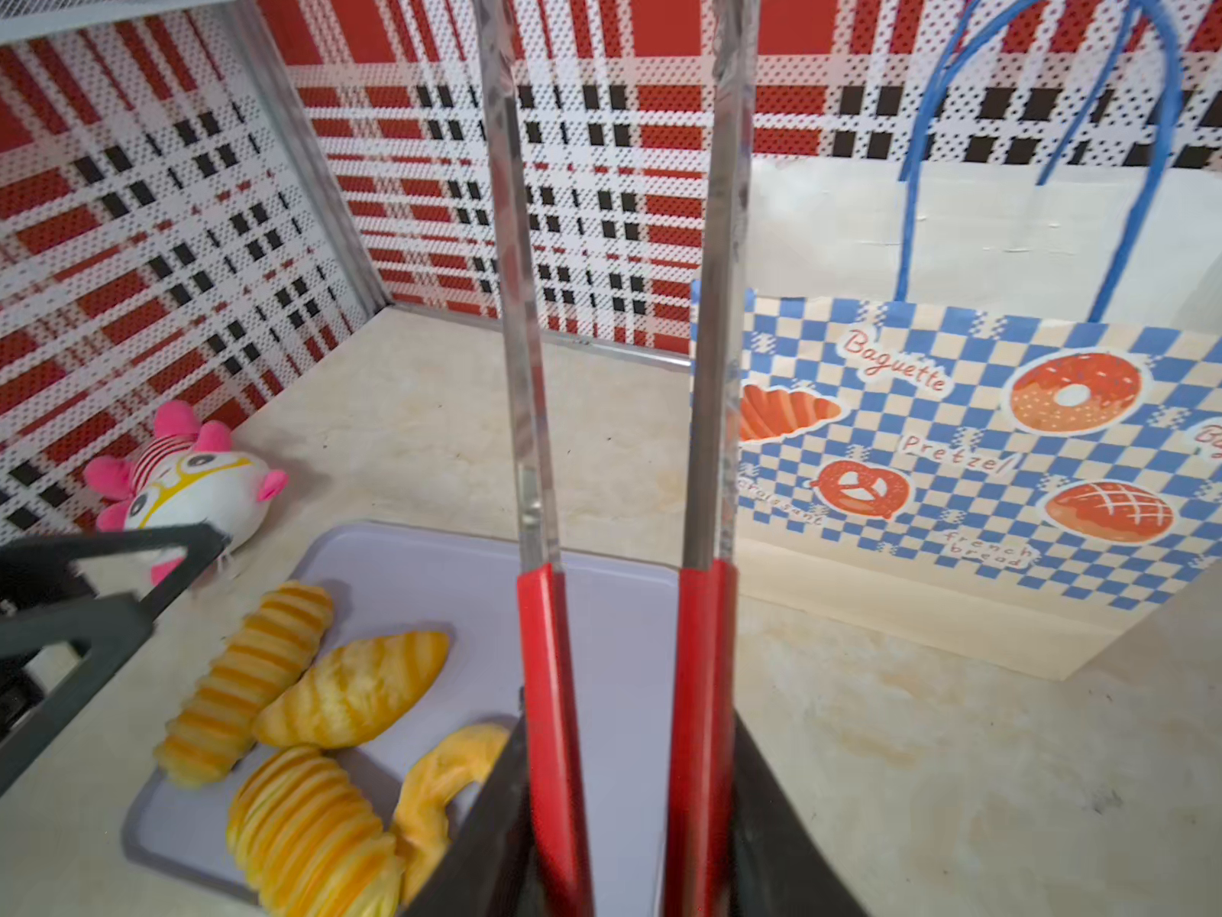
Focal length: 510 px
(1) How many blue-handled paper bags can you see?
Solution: I can see one paper bag with blue handles.
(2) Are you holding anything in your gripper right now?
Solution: No, I don't appear to be holding anything.
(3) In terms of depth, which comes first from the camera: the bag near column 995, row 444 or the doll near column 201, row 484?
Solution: the bag
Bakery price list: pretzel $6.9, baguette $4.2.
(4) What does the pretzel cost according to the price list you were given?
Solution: The pretzel costs $6.9.
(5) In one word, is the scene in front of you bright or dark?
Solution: Bright
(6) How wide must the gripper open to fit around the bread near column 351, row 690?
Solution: 6.9 centimetres
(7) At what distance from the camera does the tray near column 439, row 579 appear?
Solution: 47.6 centimetres
